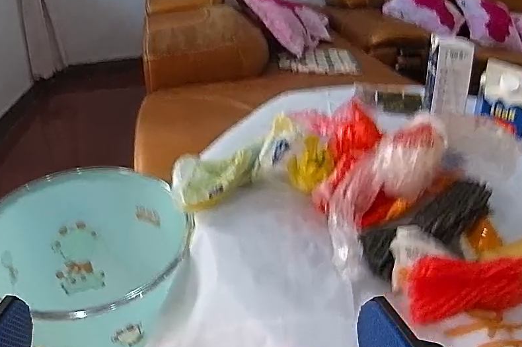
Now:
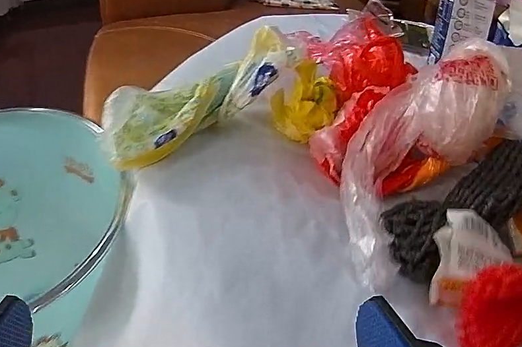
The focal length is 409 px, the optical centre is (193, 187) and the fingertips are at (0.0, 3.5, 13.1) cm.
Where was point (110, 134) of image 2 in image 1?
[179, 188]
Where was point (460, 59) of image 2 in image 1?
[408, 130]
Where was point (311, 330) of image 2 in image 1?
[307, 303]
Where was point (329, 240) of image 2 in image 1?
[323, 255]
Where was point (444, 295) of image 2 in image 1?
[401, 284]
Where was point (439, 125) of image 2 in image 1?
[392, 175]
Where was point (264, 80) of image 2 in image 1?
[281, 151]
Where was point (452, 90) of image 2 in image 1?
[400, 152]
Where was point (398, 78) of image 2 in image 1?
[370, 145]
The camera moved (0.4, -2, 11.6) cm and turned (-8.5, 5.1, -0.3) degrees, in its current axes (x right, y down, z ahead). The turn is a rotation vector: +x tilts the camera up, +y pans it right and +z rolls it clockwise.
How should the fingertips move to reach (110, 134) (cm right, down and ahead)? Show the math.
Same point in image 1: (179, 188)
Lens distortion: too large to triangulate
Depth by eye ≈ 21.8 cm
Right of the camera = (x − centre x) × depth / focal length = (110 − 193) × 21.8 / 409 = -4.4 cm
Down from the camera = (y − centre y) × depth / focal length = (134 − 187) × 21.8 / 409 = -2.8 cm
From the fingertips = (right, down, depth) − fingertips = (-4.4, -2.8, 21.8) − (0.0, 3.5, 13.1) = (-4.4, -6.3, 8.7) cm
Is that point where the fingertips would close? no
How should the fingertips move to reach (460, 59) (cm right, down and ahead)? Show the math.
Same point in image 1: (408, 130)
Lens distortion: too large to triangulate
Depth by eye ≈ 16.9 cm
Right of the camera ≈ 13.7 cm
Down from the camera ≈ -6.5 cm
From the fingertips = (right, down, depth) − fingertips = (13.7, -6.5, 16.9) − (0.0, 3.5, 13.1) = (13.7, -10.0, 3.8) cm
Is that point where the fingertips would close? no
